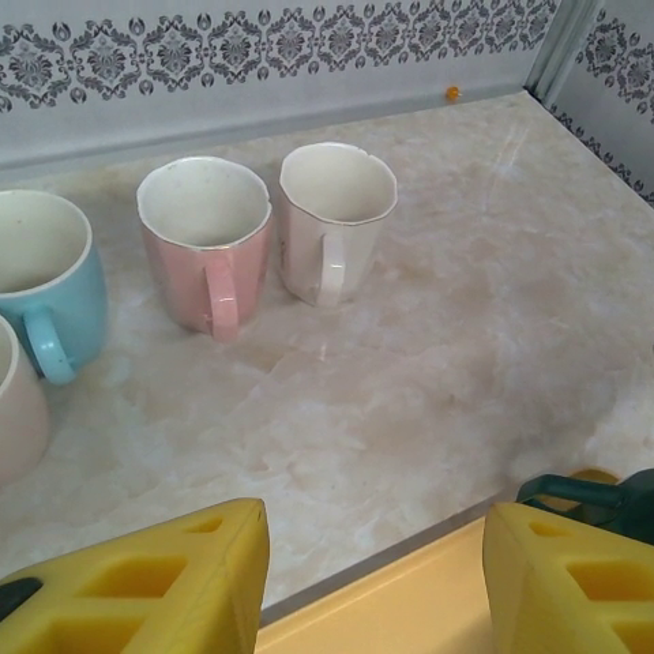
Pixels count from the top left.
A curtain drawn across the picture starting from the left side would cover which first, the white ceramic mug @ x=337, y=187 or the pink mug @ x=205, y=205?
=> The pink mug
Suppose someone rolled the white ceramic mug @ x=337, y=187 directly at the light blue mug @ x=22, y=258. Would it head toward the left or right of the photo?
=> Left
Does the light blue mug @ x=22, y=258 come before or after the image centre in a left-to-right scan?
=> Before
